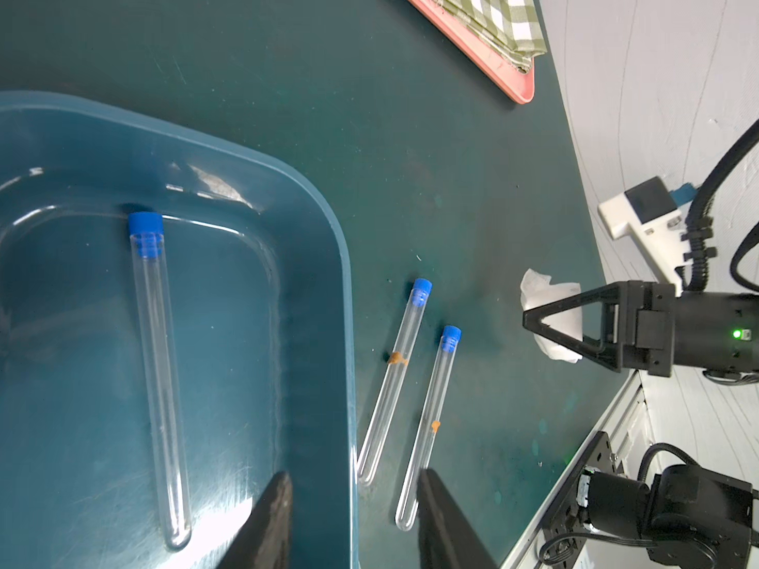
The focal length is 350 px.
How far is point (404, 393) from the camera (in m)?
0.284
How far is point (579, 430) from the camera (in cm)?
46.0
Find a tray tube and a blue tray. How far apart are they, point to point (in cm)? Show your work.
Tray tube: at (160, 375), depth ≈ 18.1 cm
Blue tray: at (344, 321), depth ≈ 17.7 cm
Difference across the image ≈ 10.0 cm
Depth difference = 18.1 - 17.7 = 0.4 cm
Total distance = sqrt(difference across the image^2 + depth difference^2) = sqrt(10.0^2 + 0.4^2) = 10.0 cm
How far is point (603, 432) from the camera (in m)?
0.488
